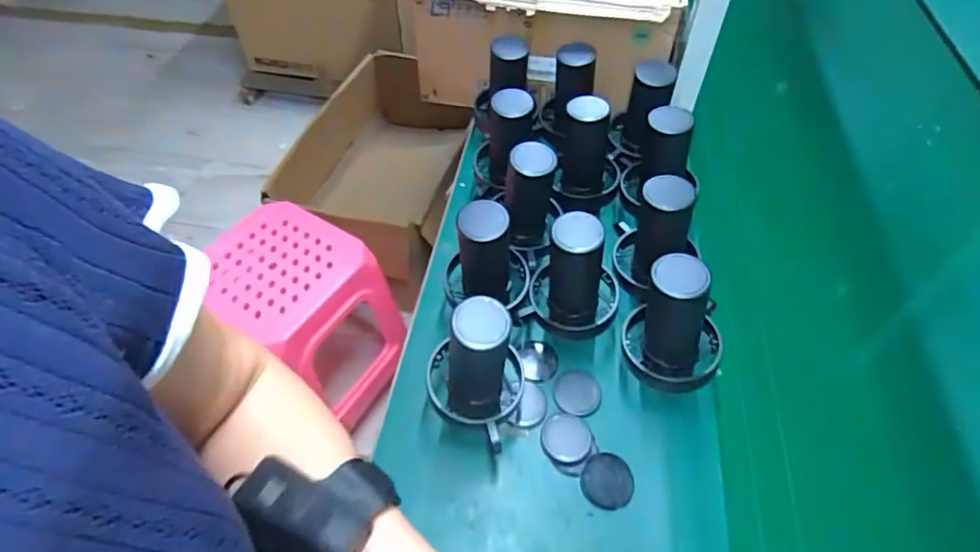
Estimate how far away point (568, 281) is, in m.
0.56
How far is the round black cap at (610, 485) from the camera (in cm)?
54.8
